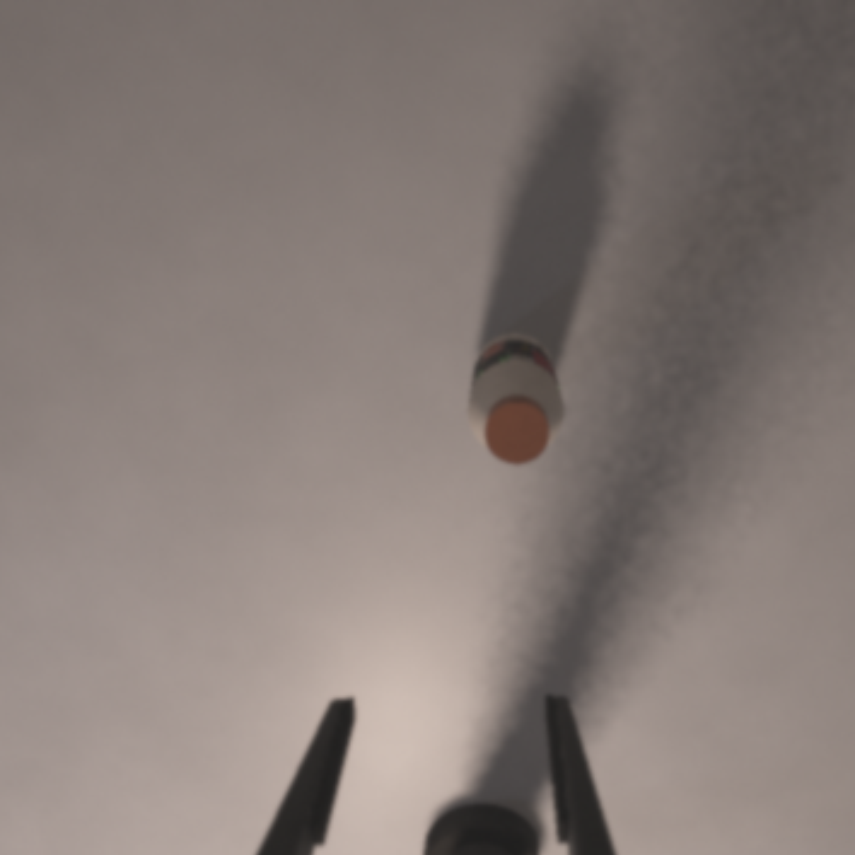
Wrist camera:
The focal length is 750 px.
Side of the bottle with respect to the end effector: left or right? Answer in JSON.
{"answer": "right"}
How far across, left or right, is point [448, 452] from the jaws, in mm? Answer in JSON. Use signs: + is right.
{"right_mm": -20}
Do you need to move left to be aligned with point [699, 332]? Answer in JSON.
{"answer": false}
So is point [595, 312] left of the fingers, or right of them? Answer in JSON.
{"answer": "right"}
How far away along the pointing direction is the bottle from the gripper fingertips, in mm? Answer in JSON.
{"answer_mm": 214}
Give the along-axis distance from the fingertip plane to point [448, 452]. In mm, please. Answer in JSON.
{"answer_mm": 318}
